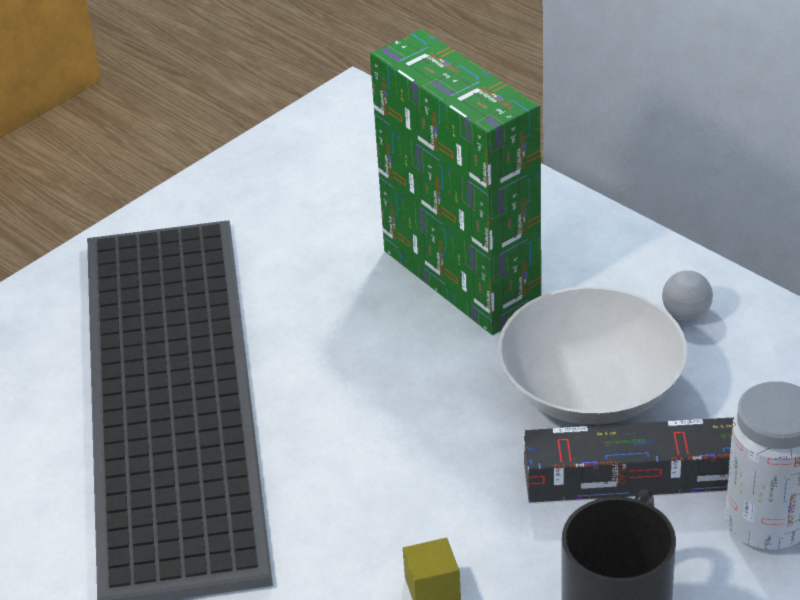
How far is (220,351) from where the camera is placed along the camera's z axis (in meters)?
1.644

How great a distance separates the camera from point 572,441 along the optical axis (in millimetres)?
1513

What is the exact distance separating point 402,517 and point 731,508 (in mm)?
251

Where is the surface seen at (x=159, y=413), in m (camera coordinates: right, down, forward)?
(-0.195, 0.092, 1.591)

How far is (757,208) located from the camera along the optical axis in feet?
6.967

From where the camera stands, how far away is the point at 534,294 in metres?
1.674

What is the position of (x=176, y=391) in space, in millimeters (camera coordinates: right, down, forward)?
(-184, 75, 1609)

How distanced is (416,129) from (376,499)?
12.19 inches

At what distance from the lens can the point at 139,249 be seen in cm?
175.7

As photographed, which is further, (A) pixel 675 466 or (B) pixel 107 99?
(B) pixel 107 99

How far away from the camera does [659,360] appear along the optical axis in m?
1.605

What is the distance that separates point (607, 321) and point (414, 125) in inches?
9.06

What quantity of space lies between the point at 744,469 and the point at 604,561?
0.122 meters

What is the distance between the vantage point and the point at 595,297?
5.374 ft

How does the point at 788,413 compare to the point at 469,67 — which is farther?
the point at 469,67

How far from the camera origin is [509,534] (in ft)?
4.903

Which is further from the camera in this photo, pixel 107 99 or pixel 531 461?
pixel 107 99

